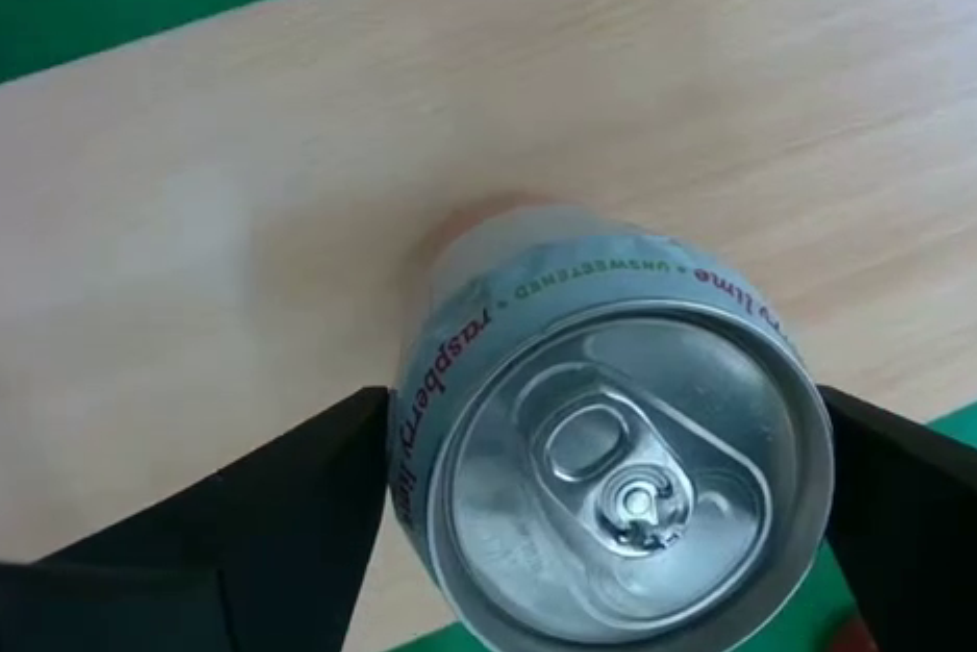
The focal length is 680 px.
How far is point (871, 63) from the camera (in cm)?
21.0
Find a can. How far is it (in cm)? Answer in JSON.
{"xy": [613, 432], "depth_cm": 9.0}
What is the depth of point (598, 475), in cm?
8.9
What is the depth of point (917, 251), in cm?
22.8
